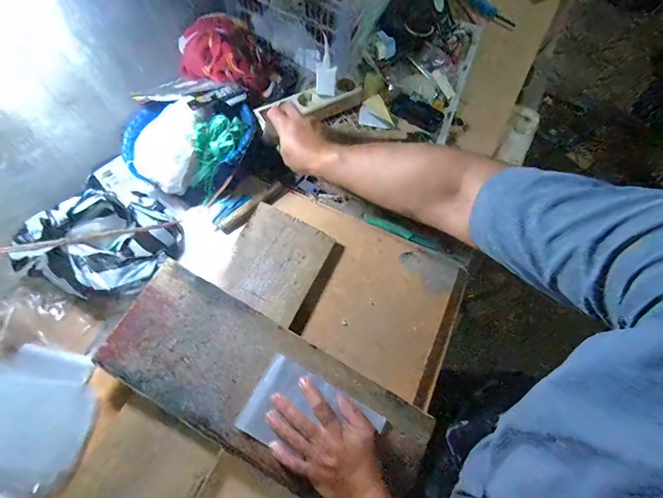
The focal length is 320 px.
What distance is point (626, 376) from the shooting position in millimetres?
191

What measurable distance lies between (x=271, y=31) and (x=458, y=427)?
784 millimetres

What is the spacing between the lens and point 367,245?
1.942ft

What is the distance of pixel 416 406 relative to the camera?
49.0 cm

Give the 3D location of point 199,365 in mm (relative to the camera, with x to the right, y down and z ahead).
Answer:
(-192, 169, 467)

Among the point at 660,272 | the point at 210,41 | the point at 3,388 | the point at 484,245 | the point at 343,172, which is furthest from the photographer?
the point at 210,41

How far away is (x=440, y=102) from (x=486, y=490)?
0.67 m

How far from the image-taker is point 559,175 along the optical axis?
0.27m

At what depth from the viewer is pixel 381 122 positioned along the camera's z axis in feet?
2.20

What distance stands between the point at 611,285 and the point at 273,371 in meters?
0.41

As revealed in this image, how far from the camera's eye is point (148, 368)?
46.1 cm

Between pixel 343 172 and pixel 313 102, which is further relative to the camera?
pixel 313 102

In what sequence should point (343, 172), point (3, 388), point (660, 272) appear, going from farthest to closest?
point (3, 388) → point (343, 172) → point (660, 272)

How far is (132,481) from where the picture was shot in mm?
442

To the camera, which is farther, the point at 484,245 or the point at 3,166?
the point at 3,166

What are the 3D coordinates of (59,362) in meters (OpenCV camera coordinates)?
(-0.430, 0.180, 0.506)

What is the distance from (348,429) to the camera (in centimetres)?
43.1

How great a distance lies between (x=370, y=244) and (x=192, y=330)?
1.081 feet

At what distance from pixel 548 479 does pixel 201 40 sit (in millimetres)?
800

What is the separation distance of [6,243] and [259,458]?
0.51 metres

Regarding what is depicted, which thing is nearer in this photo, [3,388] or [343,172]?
[343,172]

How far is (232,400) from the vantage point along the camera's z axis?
0.46 metres

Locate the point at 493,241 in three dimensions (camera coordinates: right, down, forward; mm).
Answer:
(150, -7, 296)
